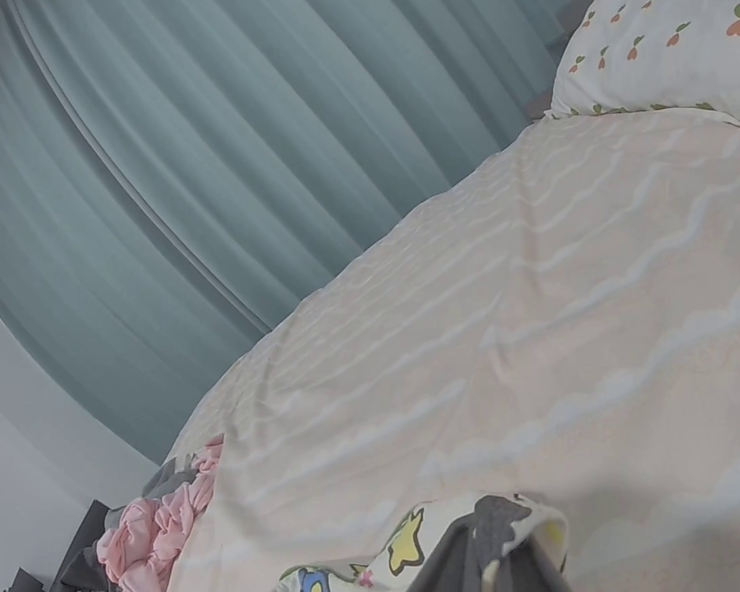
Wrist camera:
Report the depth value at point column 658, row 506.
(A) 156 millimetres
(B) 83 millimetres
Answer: (B)
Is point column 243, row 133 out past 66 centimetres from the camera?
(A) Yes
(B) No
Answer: (A)
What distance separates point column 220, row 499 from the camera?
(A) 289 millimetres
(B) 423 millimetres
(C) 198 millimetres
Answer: (B)
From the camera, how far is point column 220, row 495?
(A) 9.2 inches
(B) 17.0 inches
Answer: (B)
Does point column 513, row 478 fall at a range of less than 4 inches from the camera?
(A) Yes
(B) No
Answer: (B)
